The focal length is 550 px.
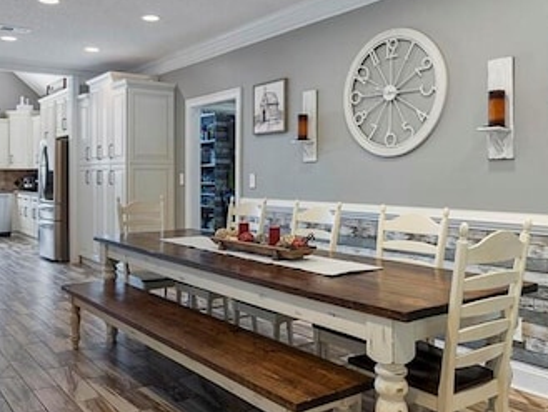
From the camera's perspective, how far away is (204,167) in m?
6.54

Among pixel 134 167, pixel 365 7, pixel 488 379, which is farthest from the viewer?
pixel 134 167

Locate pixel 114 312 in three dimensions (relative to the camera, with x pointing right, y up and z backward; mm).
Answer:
(-952, -624, -3212)

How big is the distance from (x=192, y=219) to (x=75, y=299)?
2747 millimetres

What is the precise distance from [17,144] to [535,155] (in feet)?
31.3

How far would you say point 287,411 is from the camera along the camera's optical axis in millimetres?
2002

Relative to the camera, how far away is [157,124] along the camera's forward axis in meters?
6.36

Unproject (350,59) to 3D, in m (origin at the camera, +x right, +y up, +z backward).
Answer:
(0.57, 1.13, -4.20)

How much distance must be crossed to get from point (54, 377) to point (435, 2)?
11.0 ft

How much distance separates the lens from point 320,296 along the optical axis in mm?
2190

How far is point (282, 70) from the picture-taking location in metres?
4.83

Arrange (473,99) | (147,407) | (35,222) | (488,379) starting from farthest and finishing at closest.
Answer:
1. (35,222)
2. (473,99)
3. (147,407)
4. (488,379)

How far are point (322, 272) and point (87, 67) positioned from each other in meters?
5.54

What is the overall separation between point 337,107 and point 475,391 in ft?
8.58

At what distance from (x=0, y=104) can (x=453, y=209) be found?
961cm

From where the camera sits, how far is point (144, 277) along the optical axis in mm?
4180

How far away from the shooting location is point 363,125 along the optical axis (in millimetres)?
4121

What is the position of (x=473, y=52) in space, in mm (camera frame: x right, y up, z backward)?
(1212, 948, -3436)

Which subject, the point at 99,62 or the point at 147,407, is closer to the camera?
the point at 147,407

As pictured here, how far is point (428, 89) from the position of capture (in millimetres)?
3673

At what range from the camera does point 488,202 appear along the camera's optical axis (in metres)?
3.41

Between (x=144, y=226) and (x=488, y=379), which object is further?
(x=144, y=226)
